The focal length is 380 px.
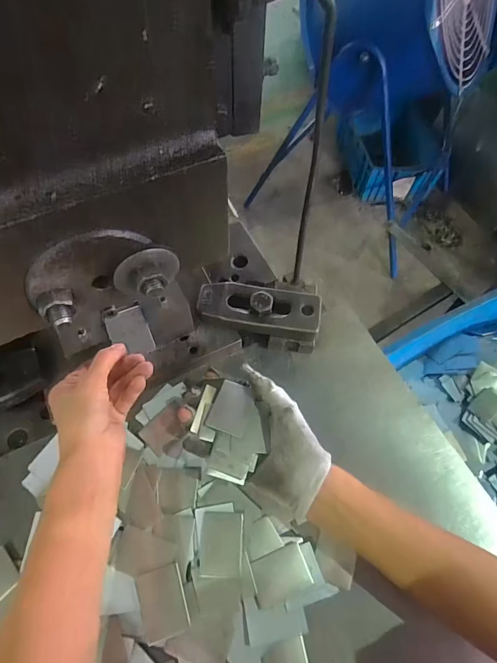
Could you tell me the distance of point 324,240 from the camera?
5.231 ft

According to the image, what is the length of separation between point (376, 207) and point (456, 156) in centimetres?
41.7

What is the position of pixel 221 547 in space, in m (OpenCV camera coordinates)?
(-0.023, 0.185, 0.325)

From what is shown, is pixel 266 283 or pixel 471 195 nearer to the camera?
pixel 266 283

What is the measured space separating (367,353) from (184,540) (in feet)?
0.864

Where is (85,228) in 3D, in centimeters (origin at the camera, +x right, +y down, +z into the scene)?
(-7.9, -5.0, 18.4)

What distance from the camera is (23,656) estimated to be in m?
0.206

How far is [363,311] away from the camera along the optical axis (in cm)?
139.6

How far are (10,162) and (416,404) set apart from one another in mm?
391

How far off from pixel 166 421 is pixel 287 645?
0.688 ft

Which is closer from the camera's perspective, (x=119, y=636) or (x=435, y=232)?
(x=119, y=636)

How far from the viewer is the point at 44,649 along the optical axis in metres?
0.212

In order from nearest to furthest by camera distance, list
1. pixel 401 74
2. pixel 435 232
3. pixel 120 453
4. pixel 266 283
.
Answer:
pixel 120 453 → pixel 266 283 → pixel 401 74 → pixel 435 232

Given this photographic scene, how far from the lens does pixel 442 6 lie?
812 mm

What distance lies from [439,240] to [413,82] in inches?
27.71

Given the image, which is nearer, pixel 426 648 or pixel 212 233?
pixel 212 233

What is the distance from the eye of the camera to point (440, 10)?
81.3 centimetres

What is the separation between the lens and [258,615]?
30.6 centimetres

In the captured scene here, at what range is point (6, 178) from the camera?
15.8cm

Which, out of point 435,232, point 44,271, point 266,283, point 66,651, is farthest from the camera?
point 435,232

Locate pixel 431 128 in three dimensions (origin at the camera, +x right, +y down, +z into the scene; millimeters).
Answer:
(713, -790, 1476)

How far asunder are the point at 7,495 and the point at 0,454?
0.043 metres

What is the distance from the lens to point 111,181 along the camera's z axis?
0.577 ft
